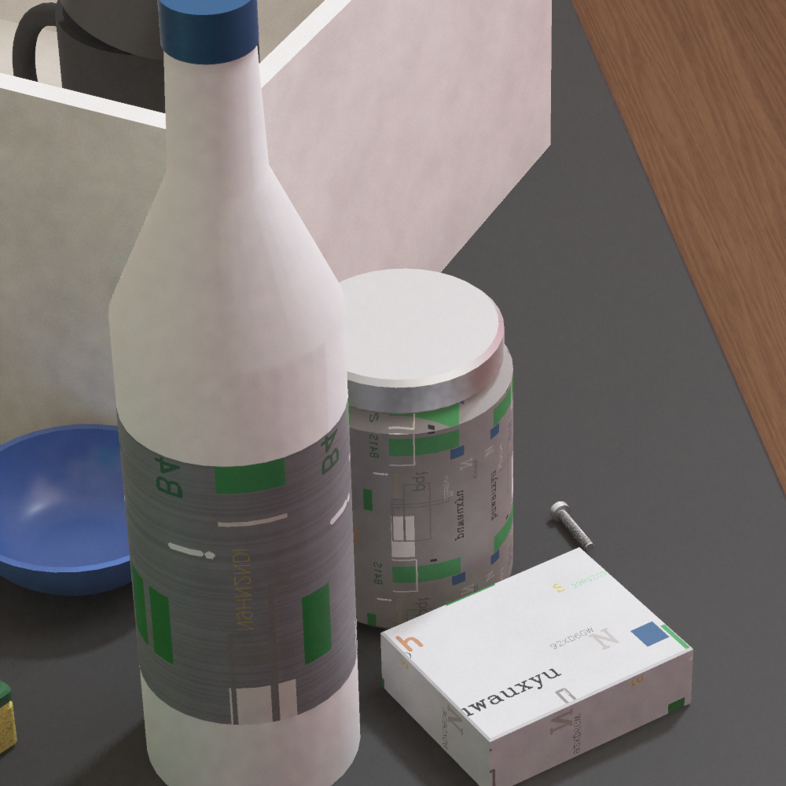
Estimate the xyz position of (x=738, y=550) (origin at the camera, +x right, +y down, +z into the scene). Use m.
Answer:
(0.131, 0.060, 1.220)

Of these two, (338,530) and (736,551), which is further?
(736,551)

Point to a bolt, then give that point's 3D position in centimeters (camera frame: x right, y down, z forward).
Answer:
(564, 516), at (6.6, 4.8, 123.1)

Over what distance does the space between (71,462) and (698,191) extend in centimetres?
194.9

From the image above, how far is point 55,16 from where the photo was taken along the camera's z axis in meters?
1.334

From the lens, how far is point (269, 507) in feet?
3.394

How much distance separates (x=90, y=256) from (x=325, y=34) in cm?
12.2

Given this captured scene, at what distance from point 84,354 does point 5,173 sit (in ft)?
0.261

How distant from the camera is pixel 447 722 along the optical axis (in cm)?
112.2

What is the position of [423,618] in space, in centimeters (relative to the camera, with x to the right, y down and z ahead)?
(1.1, 8.1, 115.0)

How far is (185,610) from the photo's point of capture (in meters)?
1.063

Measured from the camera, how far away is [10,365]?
1.257 m

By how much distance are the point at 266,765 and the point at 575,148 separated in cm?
44.9

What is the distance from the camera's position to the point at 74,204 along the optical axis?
119.3cm

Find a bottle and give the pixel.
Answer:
[234,441]

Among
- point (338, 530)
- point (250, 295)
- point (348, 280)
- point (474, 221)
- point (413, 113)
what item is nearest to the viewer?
point (250, 295)

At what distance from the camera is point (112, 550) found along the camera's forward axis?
1.222 metres

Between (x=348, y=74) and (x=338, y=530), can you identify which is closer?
(x=338, y=530)

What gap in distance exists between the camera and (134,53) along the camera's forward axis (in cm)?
128.2
